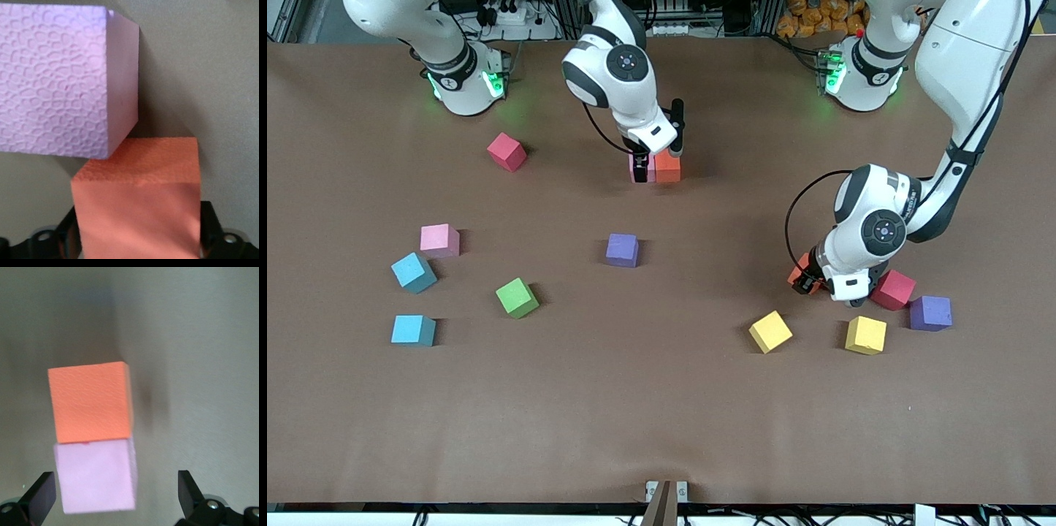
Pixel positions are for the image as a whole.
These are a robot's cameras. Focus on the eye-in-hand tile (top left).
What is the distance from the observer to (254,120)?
0.496 feet

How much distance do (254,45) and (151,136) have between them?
0.276 feet

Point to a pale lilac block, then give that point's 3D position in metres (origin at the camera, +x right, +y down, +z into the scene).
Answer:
(39, 76), at (-0.034, -0.020, 0.102)

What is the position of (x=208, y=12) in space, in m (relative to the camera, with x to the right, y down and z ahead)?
(0.045, -0.066, 0.139)

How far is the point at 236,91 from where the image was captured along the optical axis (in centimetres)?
14.8

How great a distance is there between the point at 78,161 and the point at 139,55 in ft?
0.284

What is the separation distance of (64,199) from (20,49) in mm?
130

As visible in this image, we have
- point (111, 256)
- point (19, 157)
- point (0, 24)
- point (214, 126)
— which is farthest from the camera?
point (19, 157)

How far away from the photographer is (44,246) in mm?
112

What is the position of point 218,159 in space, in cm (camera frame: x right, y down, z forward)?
(5.9, 2.0, 16.4)

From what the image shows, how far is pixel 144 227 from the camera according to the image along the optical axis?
11.9 centimetres

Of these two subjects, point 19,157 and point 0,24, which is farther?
point 19,157

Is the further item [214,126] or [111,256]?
[214,126]

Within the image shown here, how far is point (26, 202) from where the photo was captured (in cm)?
20.8

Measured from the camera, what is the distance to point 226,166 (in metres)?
0.164

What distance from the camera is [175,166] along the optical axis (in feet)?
0.406

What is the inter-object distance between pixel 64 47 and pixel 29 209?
15.6cm

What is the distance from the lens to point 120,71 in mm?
115
